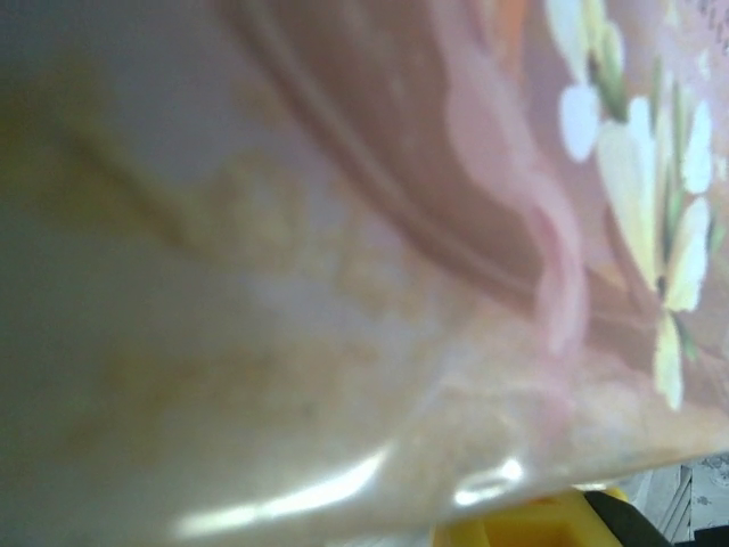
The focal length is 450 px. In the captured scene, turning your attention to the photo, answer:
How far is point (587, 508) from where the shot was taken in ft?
0.19
